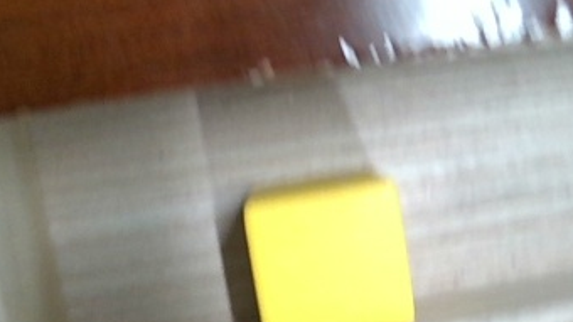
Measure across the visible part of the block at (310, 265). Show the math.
True size ≈ 4.9 cm
Endpoints: (255, 274), (405, 250)
Size in pixels = √((405 − 255)² + (274 − 250)²) = 152 px
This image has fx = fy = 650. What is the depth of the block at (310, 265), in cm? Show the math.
Depth = focal length × true size ÷ size in pixels = 650 × 4.9 ÷ 152 = 21.0 cm
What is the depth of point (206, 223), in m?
0.256
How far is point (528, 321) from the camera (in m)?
0.233
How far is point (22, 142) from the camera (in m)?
0.240
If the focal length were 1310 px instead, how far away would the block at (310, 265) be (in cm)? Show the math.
Depth = focal length × true size ÷ size in pixels = 1310 × 4.9 ÷ 152 = 42.2 cm
